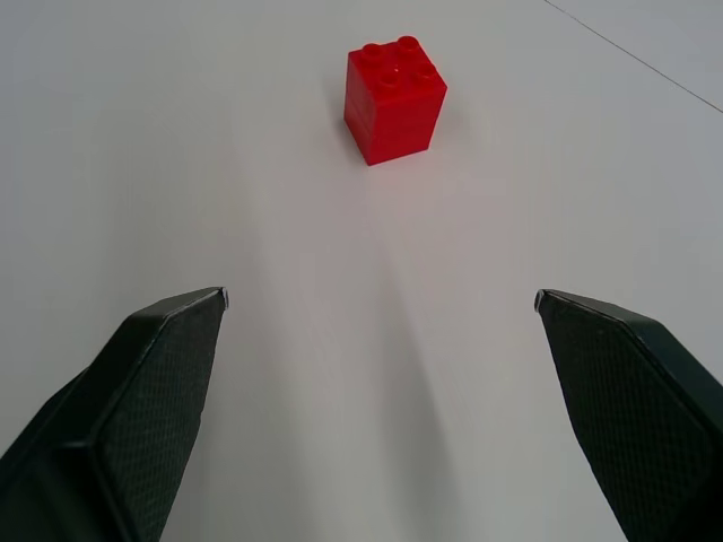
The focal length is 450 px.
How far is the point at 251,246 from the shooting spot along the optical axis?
177mm

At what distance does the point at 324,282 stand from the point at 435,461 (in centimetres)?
7.4

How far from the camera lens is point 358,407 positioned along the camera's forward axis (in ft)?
0.502

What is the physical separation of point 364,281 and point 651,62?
228 millimetres

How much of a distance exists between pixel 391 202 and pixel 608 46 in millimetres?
184

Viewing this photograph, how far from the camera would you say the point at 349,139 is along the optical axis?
0.207 m

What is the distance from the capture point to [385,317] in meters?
0.169

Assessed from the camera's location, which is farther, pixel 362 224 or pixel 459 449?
pixel 362 224

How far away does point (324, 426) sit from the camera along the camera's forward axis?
0.488 ft

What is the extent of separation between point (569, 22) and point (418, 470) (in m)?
0.275

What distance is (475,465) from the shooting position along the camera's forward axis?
145mm

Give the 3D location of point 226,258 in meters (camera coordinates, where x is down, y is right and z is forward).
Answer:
(-0.005, -0.050, 0.173)

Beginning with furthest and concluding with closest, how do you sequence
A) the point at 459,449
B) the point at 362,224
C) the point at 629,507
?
the point at 362,224 > the point at 459,449 > the point at 629,507

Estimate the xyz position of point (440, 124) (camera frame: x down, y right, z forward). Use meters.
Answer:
(-0.071, 0.041, 0.216)

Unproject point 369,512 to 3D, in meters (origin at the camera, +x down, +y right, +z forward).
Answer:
(0.075, 0.004, 0.137)

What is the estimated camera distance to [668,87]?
0.253 m

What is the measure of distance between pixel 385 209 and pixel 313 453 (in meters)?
0.102

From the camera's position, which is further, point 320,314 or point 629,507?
point 320,314

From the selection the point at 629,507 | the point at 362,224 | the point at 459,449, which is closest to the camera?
the point at 629,507

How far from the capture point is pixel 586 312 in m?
0.080

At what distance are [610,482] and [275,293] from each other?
123mm

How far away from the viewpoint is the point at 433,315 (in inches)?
6.72
